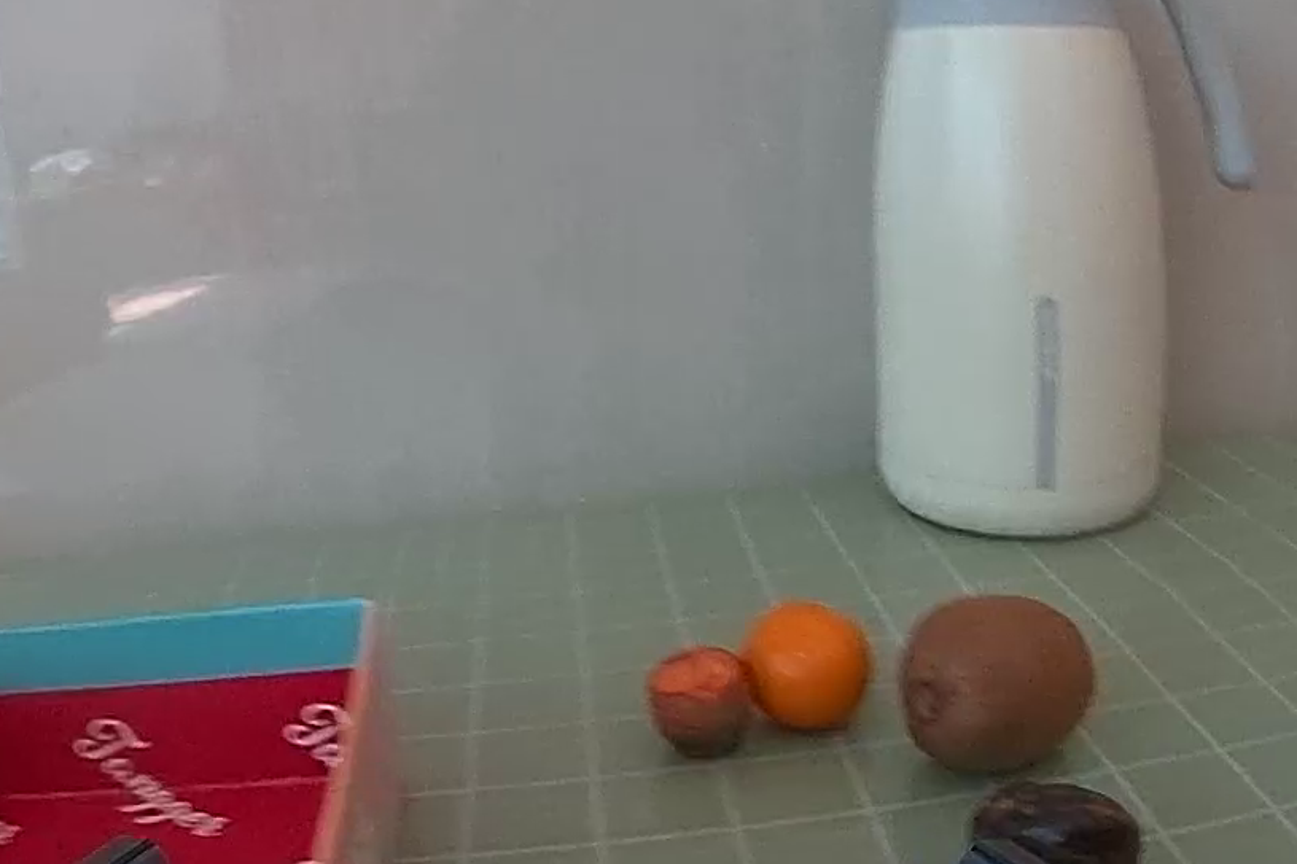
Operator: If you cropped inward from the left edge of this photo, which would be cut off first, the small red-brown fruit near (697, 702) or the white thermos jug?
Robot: The small red-brown fruit.
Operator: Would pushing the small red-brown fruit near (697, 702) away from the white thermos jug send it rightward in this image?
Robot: No.
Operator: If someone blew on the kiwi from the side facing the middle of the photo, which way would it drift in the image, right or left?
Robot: Right.
